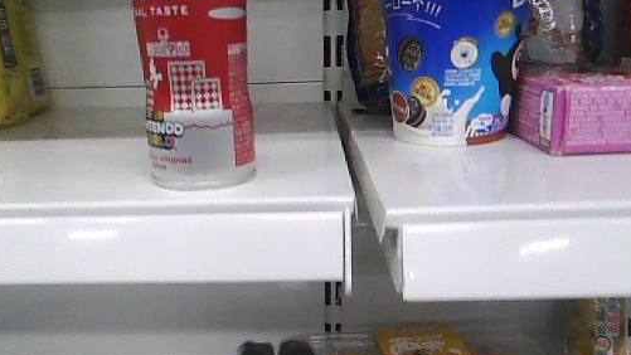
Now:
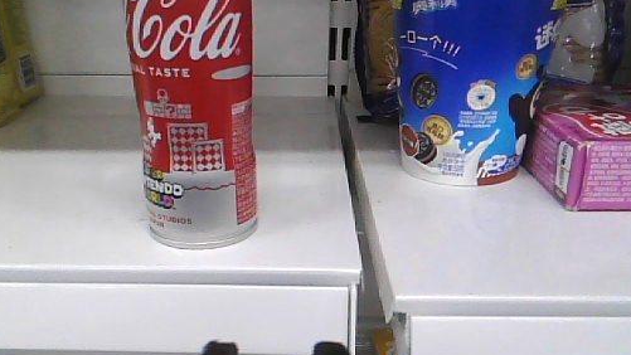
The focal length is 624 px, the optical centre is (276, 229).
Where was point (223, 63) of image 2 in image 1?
[219, 2]
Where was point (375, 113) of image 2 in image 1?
[369, 104]
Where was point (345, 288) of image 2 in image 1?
[339, 215]
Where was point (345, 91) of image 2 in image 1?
[341, 95]
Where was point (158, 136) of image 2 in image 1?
[159, 77]
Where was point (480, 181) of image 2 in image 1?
[469, 141]
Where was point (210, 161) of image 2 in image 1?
[209, 100]
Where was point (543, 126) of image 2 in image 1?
[526, 86]
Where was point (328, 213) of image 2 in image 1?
[323, 165]
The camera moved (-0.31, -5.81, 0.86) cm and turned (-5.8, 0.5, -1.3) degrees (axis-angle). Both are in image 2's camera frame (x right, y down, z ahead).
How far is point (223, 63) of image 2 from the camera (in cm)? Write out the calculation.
Match in image 1: (219, 2)
Lens distortion: small
Corrected for the turn = (219, 2) rotated by (5.8, -0.5, 1.3) degrees = (217, -74)
Disparity in y = -74 - 63 = -137 px
Pixels from centre = -74 - 229 = -303 px
Depth = (focal length * move down - pixels from centre * move ahead) / disparity = (624 * (-5.81) - (-303) * 0.86) / (-137) = (-3625.44 - (-260.58)) / (-137) = -3364.86 / (-137) = 24.6 cm
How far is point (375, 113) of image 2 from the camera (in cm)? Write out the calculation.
Match in image 1: (369, 104)
Lens distortion: small
Corrected for the turn = (369, 104) rotated by (5.8, -0.5, 1.3) degrees = (369, 39)
Disparity in y = 39 - 113 = -74 px
Pixels from centre = 39 - 229 = -190 px
Depth = (focal length * move down - pixels from centre * move ahead) / disparity = (624 * (-5.81) - (-190) * 0.86) / (-74) = (-3625.44 - (-163.4)) / (-74) = -3462.04 / (-74) = 46.8 cm
